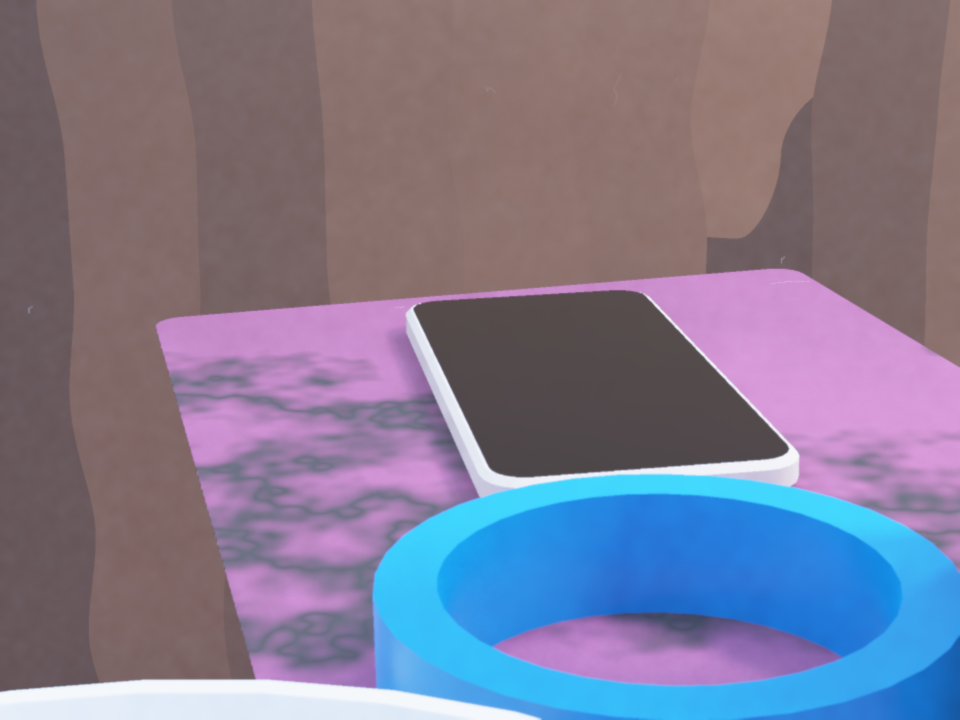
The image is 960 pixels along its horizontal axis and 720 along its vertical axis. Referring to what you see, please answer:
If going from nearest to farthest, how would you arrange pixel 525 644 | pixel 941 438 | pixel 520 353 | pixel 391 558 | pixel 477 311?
pixel 391 558 → pixel 525 644 → pixel 941 438 → pixel 520 353 → pixel 477 311

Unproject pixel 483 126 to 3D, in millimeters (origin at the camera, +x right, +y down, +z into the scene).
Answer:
(1, -84, 662)

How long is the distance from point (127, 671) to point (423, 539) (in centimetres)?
40.5

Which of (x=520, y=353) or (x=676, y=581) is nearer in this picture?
(x=676, y=581)

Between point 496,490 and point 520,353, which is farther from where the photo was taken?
point 520,353

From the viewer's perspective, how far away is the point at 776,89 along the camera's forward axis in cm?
67.9

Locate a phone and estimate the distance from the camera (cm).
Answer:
(586, 392), 44.7 cm

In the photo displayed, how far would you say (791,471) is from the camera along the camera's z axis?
403 mm

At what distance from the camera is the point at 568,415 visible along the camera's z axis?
0.43 m

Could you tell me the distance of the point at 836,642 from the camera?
328mm

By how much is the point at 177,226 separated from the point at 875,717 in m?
0.43

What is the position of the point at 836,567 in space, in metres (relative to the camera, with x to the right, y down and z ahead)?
(0.063, 0.037, 0.325)

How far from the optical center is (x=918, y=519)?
1.273 feet

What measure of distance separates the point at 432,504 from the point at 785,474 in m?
0.08

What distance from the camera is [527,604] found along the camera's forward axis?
338mm

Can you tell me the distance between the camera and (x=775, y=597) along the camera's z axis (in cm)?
33.7

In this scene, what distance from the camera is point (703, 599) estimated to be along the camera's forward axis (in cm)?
34.4

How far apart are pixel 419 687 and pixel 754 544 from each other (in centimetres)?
8.4
